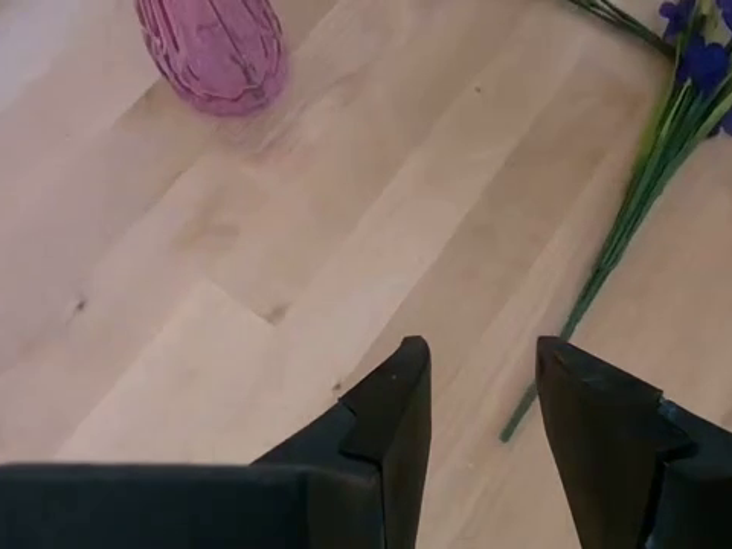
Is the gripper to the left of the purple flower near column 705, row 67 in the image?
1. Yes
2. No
1
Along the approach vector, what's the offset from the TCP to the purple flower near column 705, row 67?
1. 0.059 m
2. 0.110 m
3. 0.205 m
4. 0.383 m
3
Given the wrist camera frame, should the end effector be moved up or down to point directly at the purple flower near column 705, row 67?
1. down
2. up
2
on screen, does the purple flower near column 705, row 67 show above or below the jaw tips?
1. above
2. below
1
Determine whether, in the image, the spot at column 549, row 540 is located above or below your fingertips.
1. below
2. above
1
